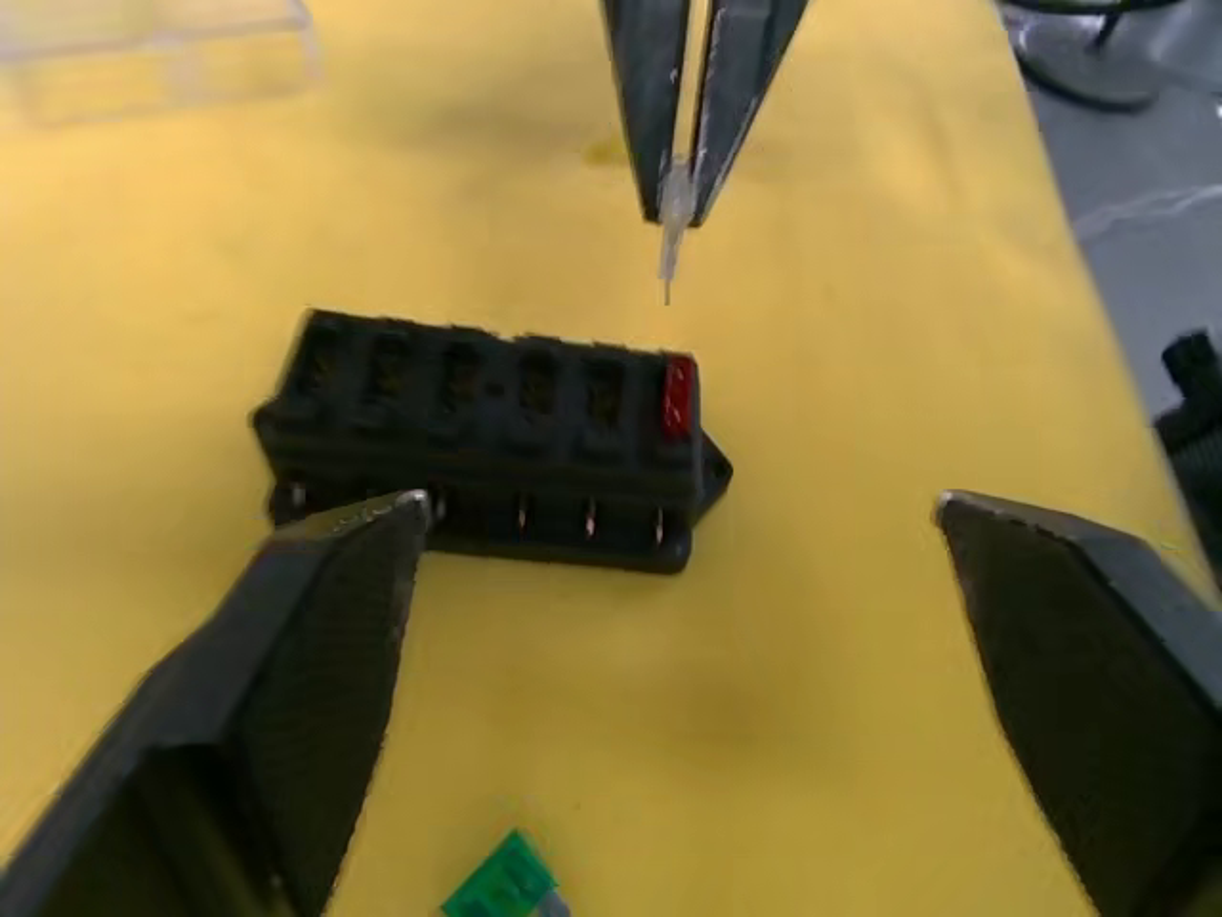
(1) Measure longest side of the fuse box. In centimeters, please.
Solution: 10.3
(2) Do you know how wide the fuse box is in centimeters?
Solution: 4.6
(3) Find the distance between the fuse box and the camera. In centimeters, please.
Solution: 15.0
